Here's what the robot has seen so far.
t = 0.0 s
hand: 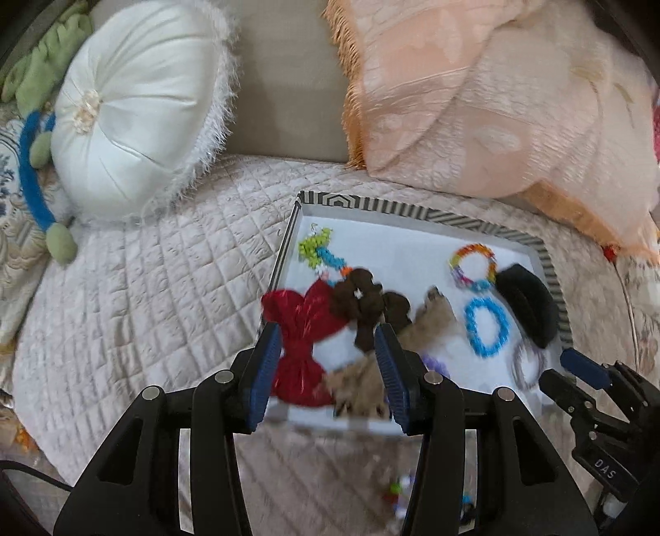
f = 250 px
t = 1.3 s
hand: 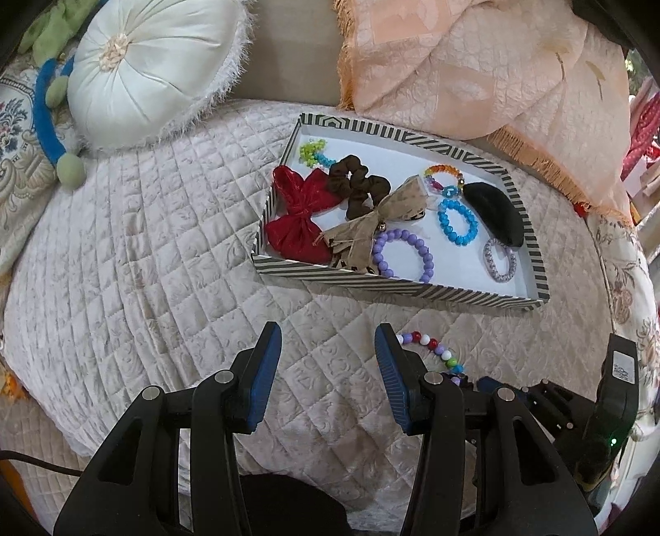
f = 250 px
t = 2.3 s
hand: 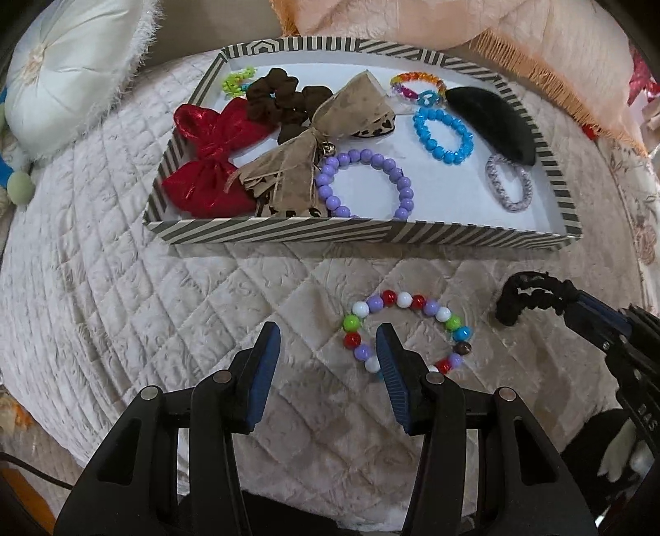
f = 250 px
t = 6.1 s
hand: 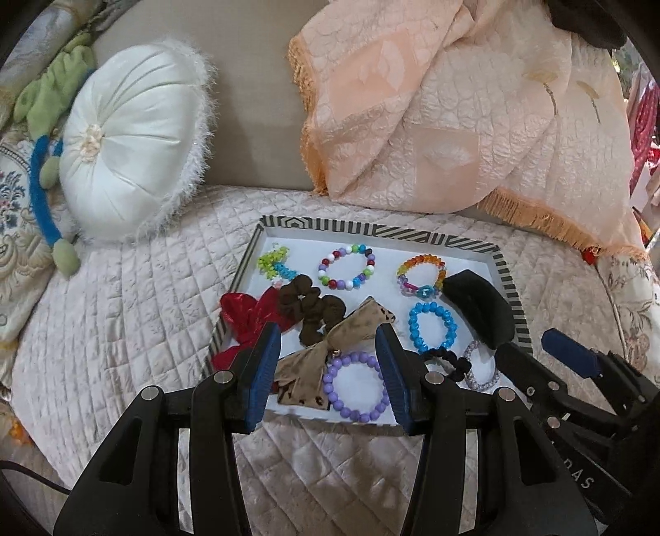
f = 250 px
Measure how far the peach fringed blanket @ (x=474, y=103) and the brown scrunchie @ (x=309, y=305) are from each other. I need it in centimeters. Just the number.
35.7
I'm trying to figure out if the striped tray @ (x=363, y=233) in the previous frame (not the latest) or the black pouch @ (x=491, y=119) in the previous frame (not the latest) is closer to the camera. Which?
striped tray
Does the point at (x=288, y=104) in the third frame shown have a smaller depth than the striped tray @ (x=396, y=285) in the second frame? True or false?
True.
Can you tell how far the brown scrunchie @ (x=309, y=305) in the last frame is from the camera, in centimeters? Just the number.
23.3
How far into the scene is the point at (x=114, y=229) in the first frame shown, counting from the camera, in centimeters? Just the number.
28.4
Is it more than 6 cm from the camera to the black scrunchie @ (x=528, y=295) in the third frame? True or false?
True.
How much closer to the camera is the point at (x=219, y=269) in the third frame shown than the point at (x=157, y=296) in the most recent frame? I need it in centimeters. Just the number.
12.6
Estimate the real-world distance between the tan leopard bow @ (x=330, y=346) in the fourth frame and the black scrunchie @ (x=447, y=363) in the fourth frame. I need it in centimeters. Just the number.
12.6
